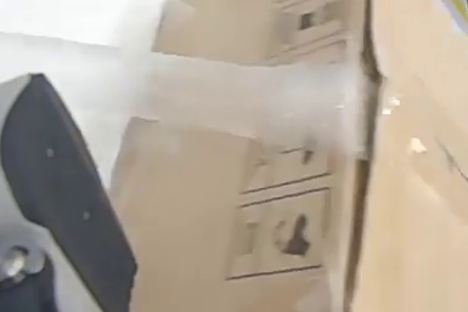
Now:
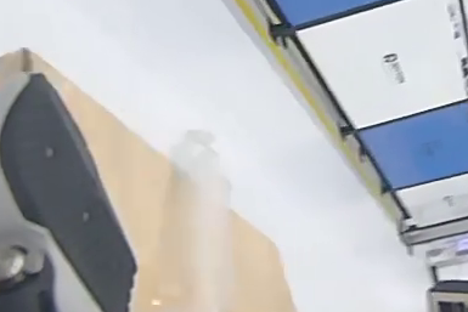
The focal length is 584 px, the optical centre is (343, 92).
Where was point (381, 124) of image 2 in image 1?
out of view
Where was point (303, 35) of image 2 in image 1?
out of view
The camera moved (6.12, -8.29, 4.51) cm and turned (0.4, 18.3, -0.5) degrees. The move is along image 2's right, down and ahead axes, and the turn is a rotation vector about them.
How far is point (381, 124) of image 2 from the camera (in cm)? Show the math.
Same point in image 1: out of view, so can't triangulate
Depth ≈ 425.6 cm
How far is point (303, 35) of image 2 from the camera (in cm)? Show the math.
Same point in image 1: out of view, so can't triangulate
Depth ≈ 333.5 cm
